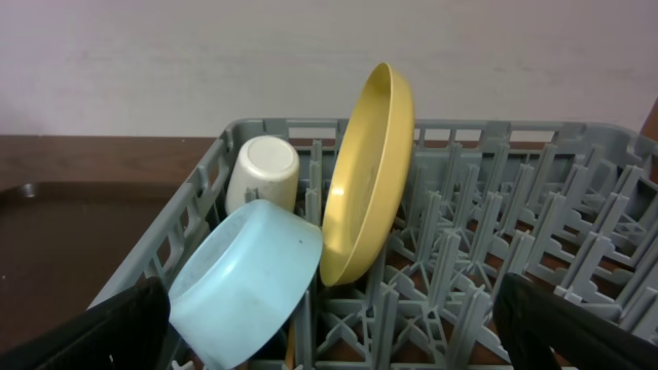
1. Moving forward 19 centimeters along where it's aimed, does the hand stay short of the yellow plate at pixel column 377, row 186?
No.
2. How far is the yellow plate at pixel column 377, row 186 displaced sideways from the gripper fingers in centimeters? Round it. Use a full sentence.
The lateral offset of the yellow plate at pixel column 377, row 186 from the gripper fingertips is 3 centimeters to the right.
